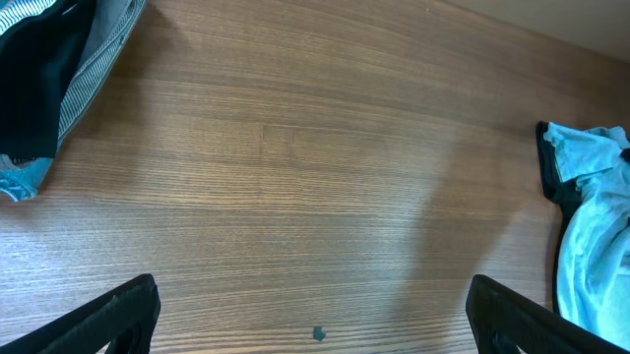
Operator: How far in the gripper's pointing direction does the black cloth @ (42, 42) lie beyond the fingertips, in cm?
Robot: 16.1 centimeters
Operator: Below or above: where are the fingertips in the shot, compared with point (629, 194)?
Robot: Below
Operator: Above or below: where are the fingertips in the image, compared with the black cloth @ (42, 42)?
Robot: Below
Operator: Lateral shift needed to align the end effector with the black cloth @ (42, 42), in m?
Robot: Left 0.184 meters
